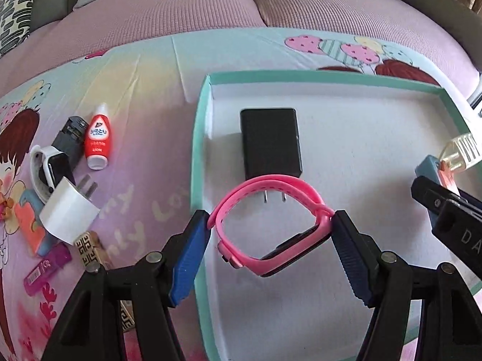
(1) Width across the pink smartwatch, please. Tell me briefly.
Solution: 0.060 meters, roughly.
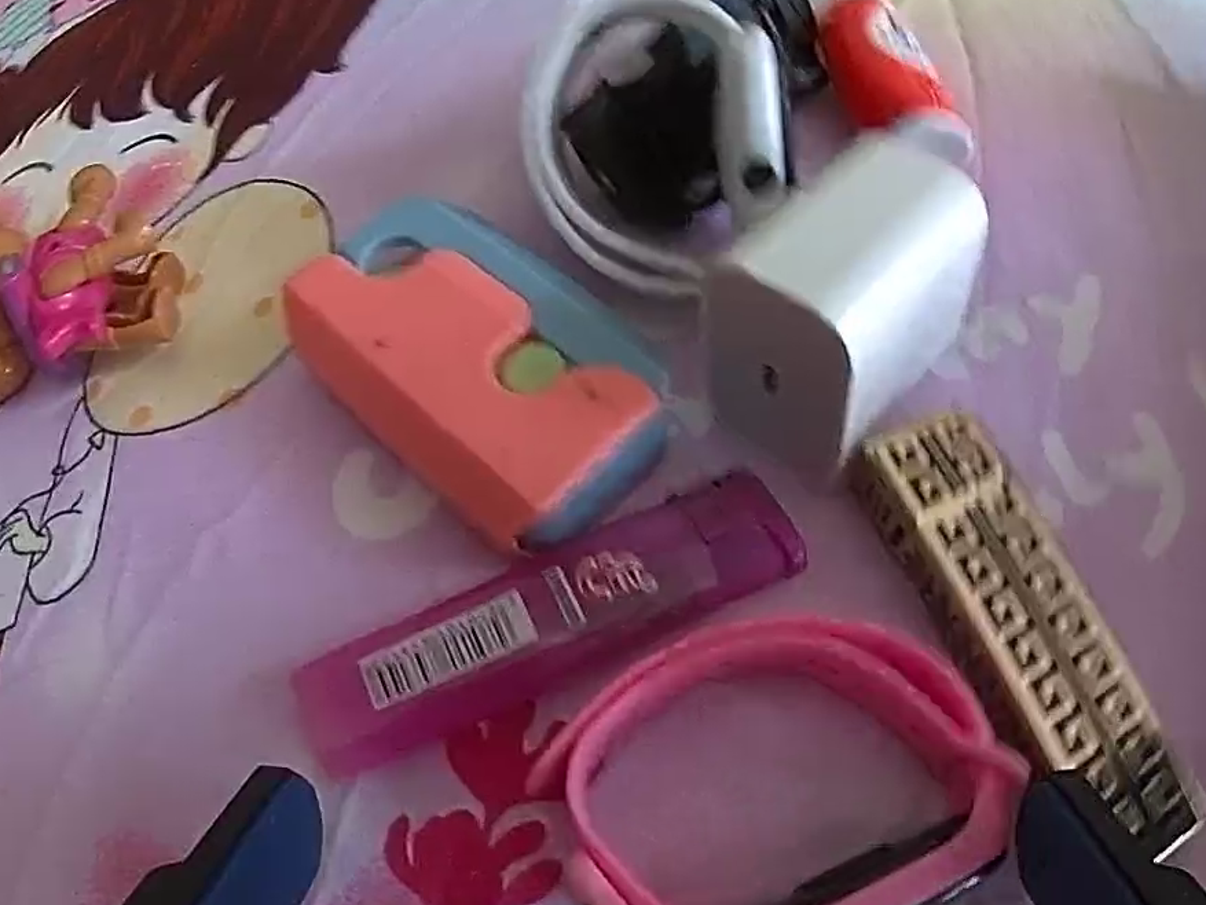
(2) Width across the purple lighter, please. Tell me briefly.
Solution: 0.019 meters, roughly.
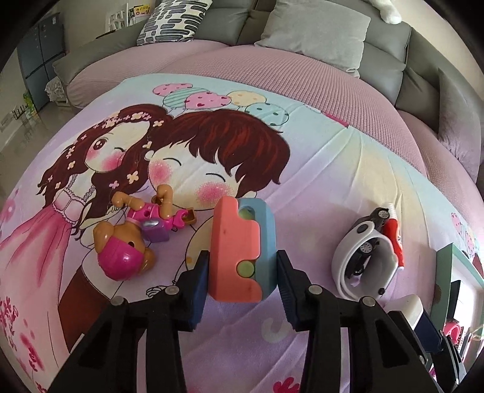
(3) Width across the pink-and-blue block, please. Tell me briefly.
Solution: 0.041 meters, roughly.
